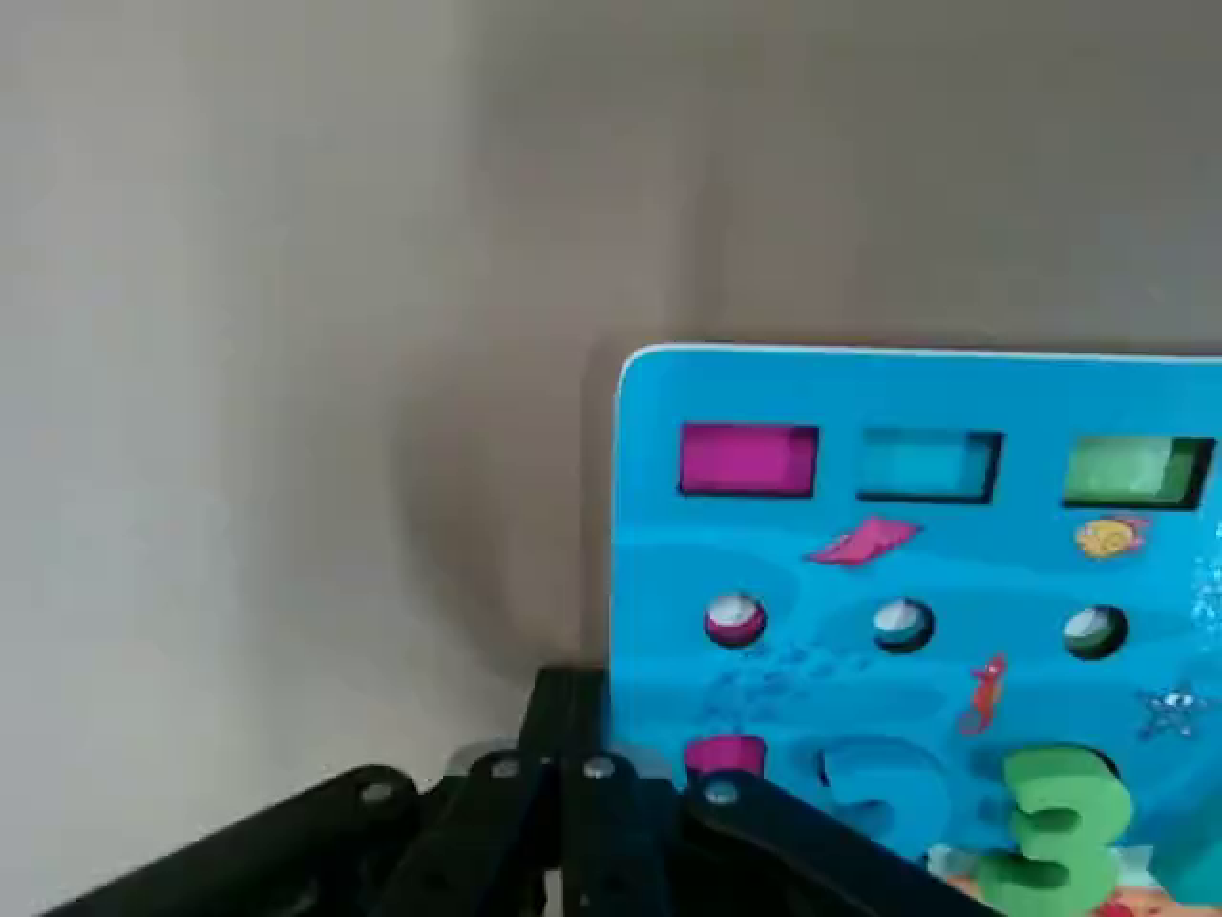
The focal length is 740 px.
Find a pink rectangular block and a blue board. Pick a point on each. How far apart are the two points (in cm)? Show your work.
Pink rectangular block: pixel (722, 457), depth ≈ 13.3 cm
Blue board: pixel (936, 602), depth ≈ 13.8 cm
Gap across the image ≈ 4.9 cm
Depth gap = 13.8 − 13.3 = 0.5 cm
Straight-line distance = √(gap across the image² + depth gap²) = √(4.9² + 0.5²) = 4.9 cm
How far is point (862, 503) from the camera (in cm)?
13.3
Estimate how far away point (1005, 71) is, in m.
0.120
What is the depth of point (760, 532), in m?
0.135
